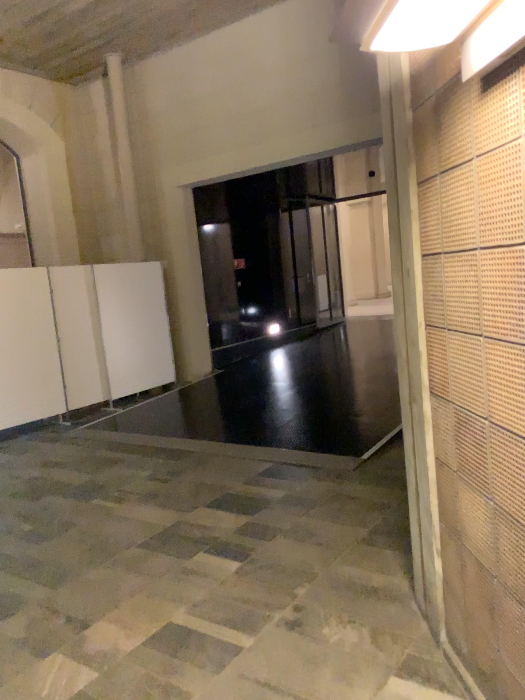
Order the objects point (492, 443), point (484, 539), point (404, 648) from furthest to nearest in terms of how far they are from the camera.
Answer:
point (404, 648), point (484, 539), point (492, 443)

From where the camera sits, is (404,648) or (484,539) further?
(404,648)

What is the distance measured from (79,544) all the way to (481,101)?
331cm

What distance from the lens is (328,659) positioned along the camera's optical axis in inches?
91.7

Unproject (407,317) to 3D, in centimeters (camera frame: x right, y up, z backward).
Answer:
(56, 12, -226)

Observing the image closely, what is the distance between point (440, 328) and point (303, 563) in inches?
67.4

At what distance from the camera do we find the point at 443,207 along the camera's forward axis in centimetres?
185

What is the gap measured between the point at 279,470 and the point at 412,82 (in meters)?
3.32

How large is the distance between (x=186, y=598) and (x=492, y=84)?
257 centimetres

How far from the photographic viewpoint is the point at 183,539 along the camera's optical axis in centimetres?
357

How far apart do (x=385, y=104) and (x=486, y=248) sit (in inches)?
35.1

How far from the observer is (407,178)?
2137 millimetres

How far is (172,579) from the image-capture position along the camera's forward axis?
3078 mm

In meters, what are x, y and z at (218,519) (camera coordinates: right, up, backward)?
(-0.29, -1.13, -3.80)

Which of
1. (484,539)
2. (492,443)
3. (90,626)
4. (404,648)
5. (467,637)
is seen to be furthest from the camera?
(90,626)

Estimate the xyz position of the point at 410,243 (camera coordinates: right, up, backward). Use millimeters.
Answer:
(551, 393, -2176)

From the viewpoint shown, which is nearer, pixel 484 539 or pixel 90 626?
pixel 484 539

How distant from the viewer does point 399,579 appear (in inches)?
112

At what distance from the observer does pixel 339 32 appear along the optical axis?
147 centimetres

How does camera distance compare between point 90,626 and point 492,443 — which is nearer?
point 492,443

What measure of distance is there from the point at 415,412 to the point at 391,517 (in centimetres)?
154

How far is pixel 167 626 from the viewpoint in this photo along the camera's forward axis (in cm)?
266

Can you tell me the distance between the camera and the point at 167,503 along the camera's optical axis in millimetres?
4195
